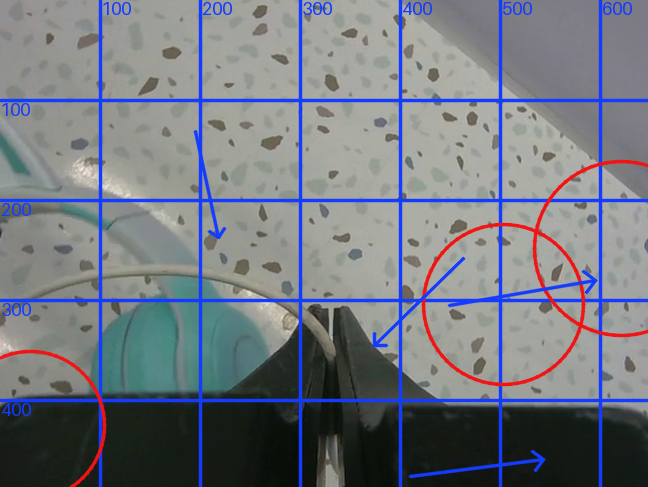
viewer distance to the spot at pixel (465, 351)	49.8 centimeters
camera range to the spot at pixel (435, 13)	57.7 centimeters
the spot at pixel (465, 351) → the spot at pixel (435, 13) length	41.3 centimeters
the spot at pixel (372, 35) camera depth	55.2 centimeters
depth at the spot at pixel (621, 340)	54.4 centimeters
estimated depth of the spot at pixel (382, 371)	8.7 centimeters
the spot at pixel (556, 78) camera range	56.3 centimeters
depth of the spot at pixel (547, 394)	50.9 centimeters
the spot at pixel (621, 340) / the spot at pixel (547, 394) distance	12.6 centimeters
